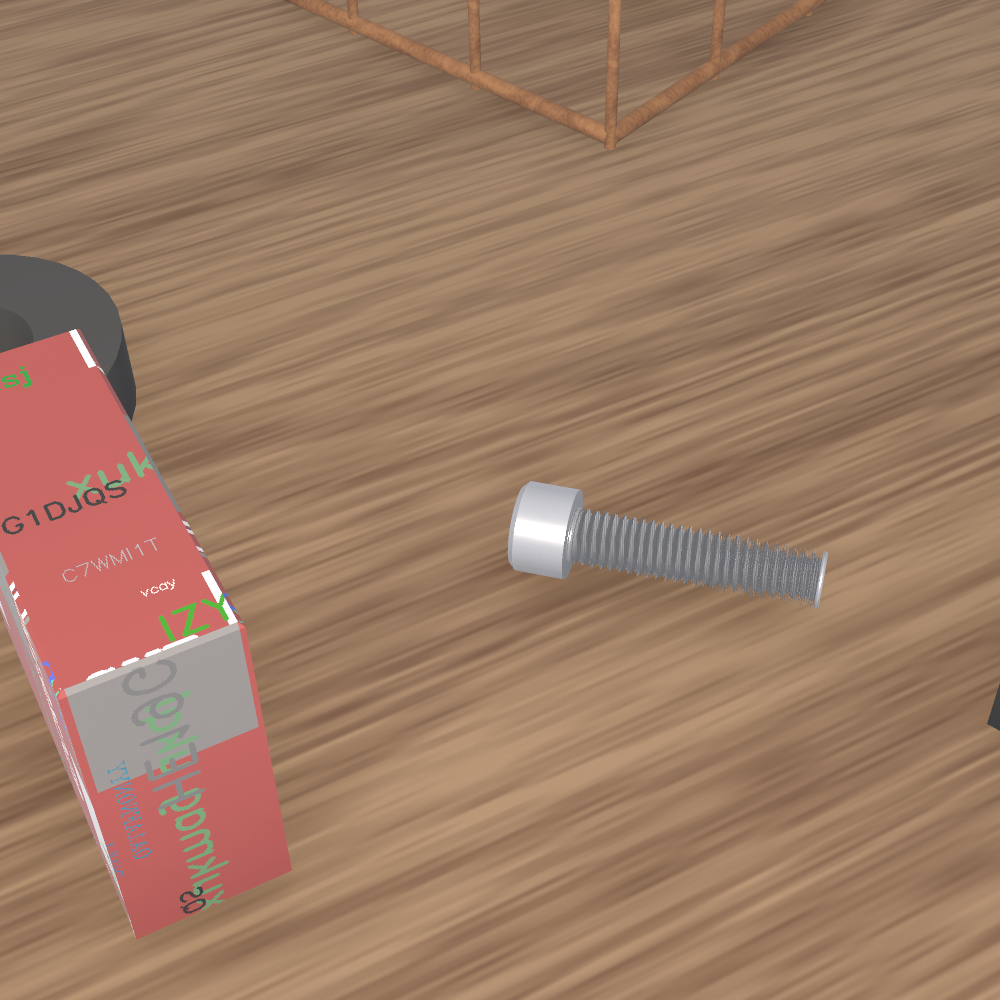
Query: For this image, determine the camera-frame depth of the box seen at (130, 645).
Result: 23.9 centimetres.
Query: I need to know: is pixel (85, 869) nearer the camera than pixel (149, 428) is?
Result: Yes.
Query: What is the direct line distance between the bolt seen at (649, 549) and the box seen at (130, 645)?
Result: 12.1 centimetres.
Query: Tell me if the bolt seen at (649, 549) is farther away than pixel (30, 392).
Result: Yes.
